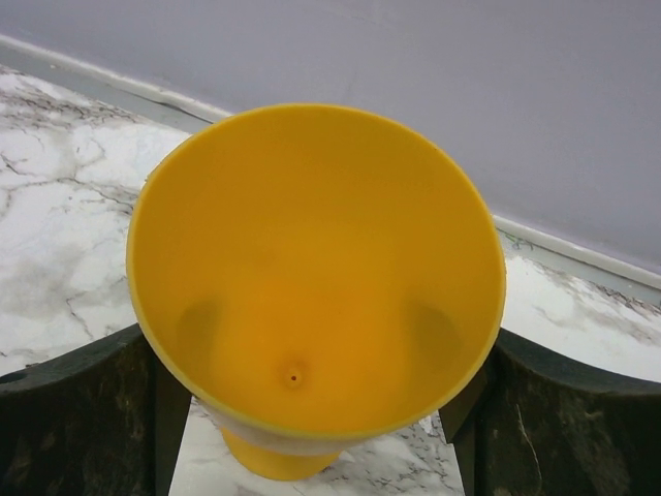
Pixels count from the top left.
is the bowl seen at <311, 280> behind pixel <481, 119> depth-wise
True or false? Answer: false
How far is pixel <259, 437> from where the picture was taken (mm)? Answer: Roughly 78 millimetres.
Depth estimate for pixel <634, 152>, please. (in mm) Answer: Looks like 262 millimetres.
Tell me how far it is between pixel <104, 298> and the bowl seen at <311, 280>. (in mm) Answer: About 163 millimetres apart.
hey which is further back, pixel <558, 89> or pixel <354, 195> Answer: Pixel <558, 89> is the farther one.
Under 400 millimetres from the camera, pixel <104, 298>? True or false? Answer: true
What depth does the camera see pixel <158, 216> at (mm)? Answer: Estimated at 92 millimetres.
